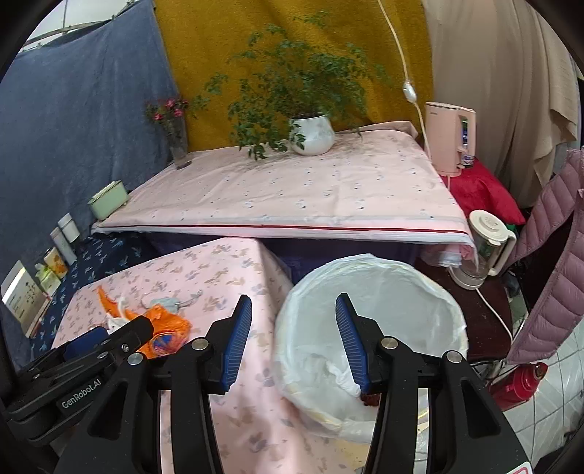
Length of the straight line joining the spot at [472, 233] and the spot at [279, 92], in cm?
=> About 73 cm
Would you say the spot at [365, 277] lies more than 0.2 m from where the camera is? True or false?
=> True
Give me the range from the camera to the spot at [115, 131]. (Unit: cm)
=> About 78 cm
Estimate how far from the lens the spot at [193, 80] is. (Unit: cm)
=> About 82 cm
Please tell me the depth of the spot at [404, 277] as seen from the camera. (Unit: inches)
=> About 12 in
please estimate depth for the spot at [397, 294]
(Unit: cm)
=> About 34 cm
